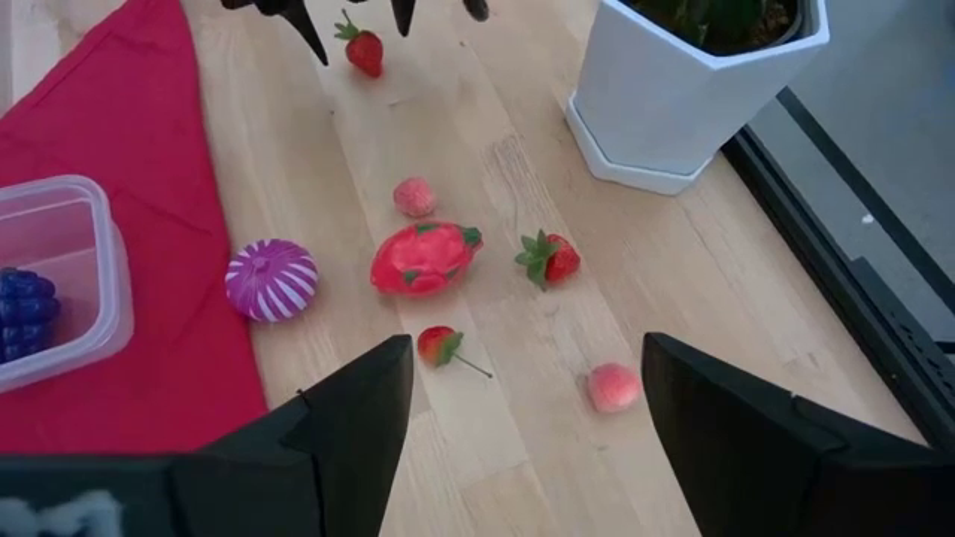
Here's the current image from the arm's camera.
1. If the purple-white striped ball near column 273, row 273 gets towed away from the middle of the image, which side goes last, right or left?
Right
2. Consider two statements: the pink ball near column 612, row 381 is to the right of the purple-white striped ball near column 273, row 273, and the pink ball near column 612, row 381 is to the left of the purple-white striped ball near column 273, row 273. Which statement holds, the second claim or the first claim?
The first claim
